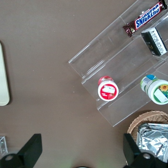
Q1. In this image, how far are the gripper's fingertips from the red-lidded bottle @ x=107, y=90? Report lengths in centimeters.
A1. about 22 cm

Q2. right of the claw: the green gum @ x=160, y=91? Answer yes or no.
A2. yes

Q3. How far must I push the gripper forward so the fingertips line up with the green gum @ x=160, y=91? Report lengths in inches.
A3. about 6 in

